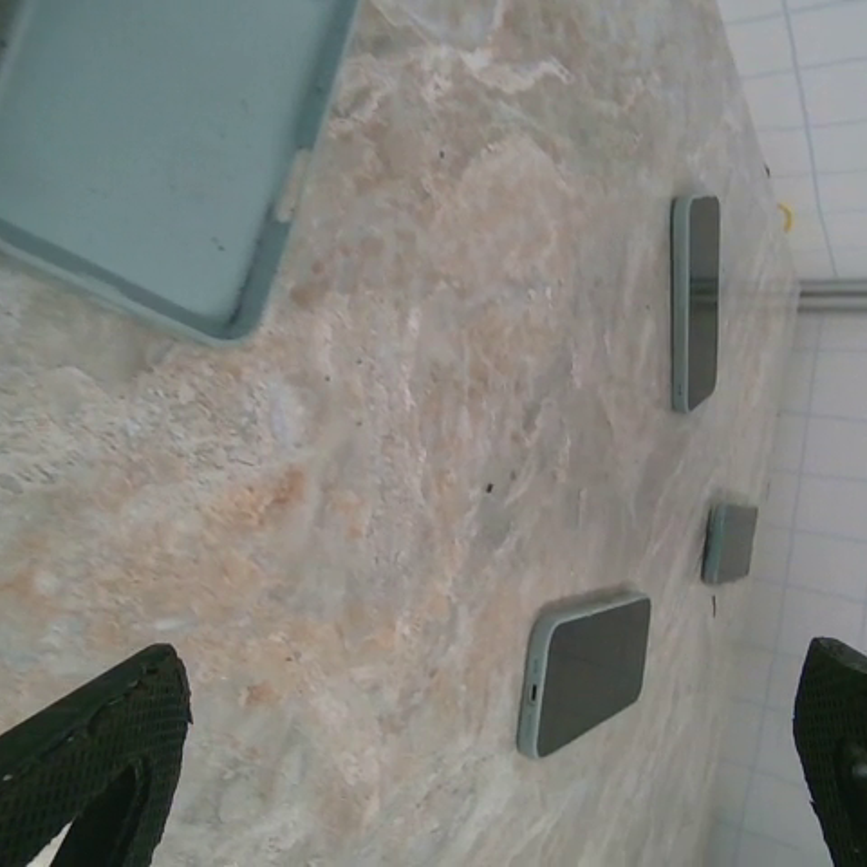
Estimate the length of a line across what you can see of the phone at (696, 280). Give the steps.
Physical size ≈ 14.6 cm
Endpoints: (696, 197), (696, 407)
Size in pixels = 407 − 197 = 210 px
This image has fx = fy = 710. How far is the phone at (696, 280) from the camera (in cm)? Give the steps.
Distance from the camera = focal length × physical size / size in pixels = 710 × 14.6 / 210 = 49.4 cm
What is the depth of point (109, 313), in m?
0.165
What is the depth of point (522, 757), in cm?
36.5
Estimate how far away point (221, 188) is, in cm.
18.6
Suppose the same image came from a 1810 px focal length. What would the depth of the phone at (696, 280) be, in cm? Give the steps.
Distance from the camera = focal length × physical size / size in pixels = 1810 × 14.6 / 210 = 125.8 cm
